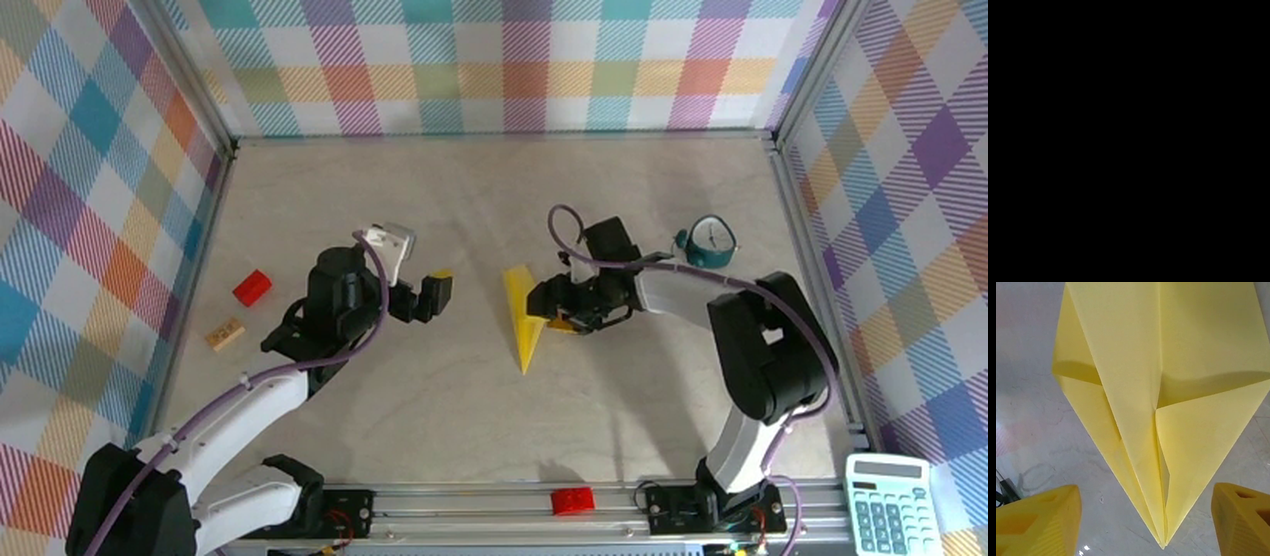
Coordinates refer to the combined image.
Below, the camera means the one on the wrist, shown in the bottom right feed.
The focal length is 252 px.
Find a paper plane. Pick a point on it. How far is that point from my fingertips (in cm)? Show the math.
Where the fingertips would meet: pixel (1145, 498), depth ≈ 9.3 cm
Paper plane: pixel (1160, 364), depth ≈ 10.9 cm
Ahead = object depth - fingertip depth = 10.9 - 9.3 = 1.6 cm
Right of the fingertips ≈ 0.7 cm
Down from the fingertips ≈ -5.2 cm
Distance = √(ahead² + right² + down²) = √(1.6² + 0.7² + (-5.2)²) = 5.5 cm
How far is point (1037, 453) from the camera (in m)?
0.31
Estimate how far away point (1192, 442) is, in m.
0.11
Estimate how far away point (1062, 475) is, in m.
0.27
